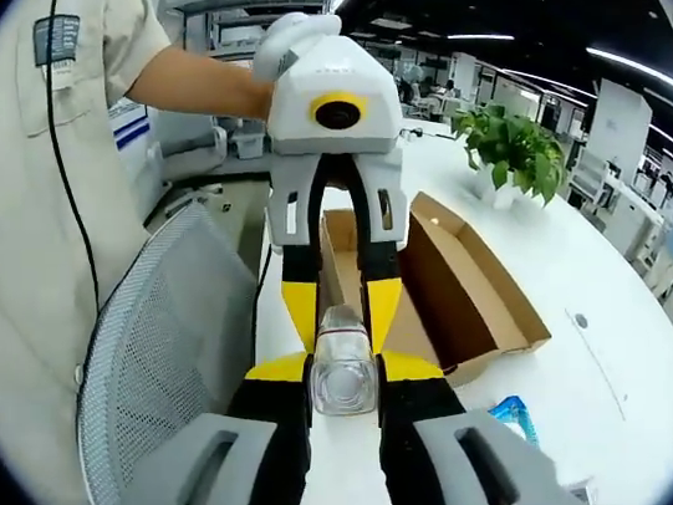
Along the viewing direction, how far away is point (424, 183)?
It's roughly 750 millimeters from the lens.
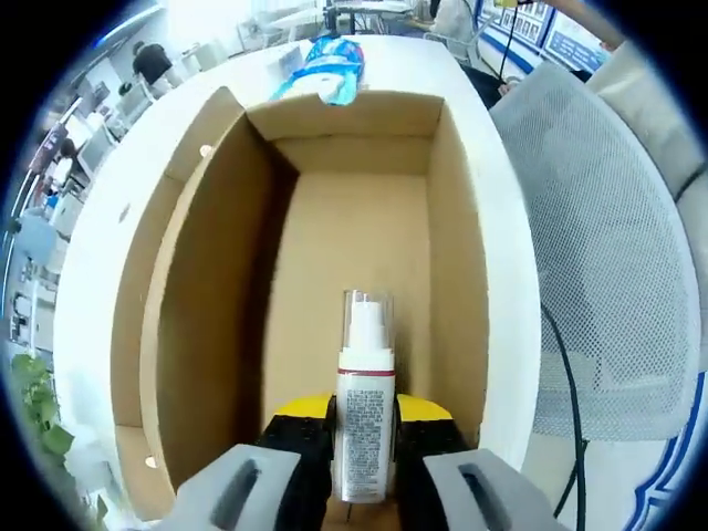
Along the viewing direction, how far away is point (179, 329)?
It's roughly 100 millimeters from the lens.
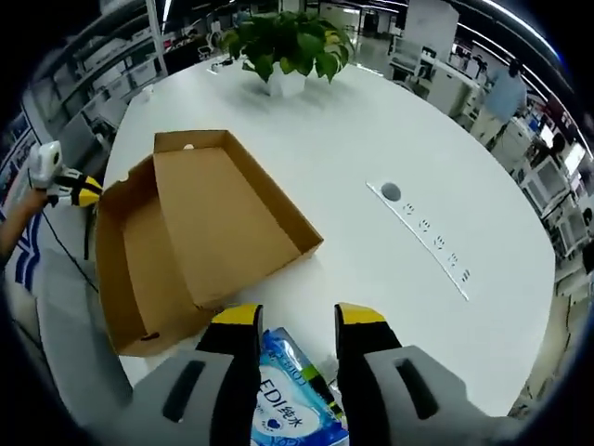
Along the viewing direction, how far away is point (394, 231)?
It's roughly 287 millimeters from the lens.
